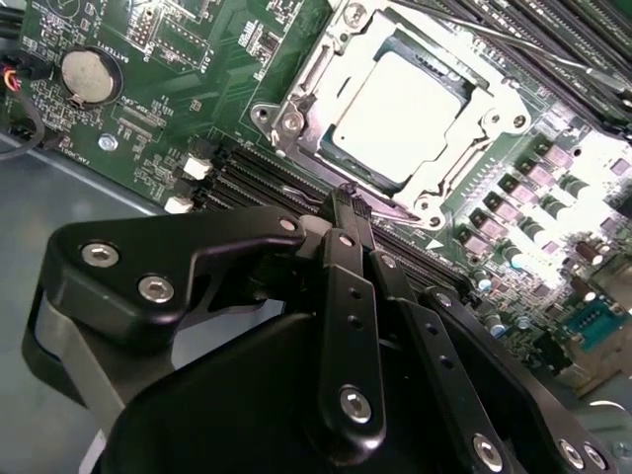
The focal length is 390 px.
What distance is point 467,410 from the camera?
74 millimetres

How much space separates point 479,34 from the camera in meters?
0.149

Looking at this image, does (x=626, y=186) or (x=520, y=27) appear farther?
(x=626, y=186)

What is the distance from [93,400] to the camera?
67 mm

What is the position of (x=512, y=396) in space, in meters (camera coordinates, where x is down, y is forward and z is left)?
(0.039, 0.092, -0.047)

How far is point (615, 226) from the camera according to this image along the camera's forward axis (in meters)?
0.188

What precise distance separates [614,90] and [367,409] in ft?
0.552

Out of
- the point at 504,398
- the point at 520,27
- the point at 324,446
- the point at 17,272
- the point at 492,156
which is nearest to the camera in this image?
the point at 324,446

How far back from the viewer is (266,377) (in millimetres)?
71

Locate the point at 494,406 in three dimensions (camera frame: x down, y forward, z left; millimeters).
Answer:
(42, 95, -44)

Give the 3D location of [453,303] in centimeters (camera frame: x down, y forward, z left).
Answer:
(2.2, 12.1, -4.3)

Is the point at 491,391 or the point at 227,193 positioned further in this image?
the point at 227,193

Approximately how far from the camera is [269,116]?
0.165 m

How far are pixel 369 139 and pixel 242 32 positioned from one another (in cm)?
6.5

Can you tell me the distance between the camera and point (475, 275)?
201 mm

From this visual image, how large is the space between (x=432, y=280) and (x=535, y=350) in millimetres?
84

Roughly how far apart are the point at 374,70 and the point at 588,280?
0.157 metres

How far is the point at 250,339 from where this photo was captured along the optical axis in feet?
0.259

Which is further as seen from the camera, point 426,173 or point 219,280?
point 426,173

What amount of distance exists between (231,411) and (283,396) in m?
0.010

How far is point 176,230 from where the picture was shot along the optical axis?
0.089 meters

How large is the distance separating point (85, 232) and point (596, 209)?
21.0 cm

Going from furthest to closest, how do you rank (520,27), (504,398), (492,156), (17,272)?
(17,272)
(492,156)
(520,27)
(504,398)
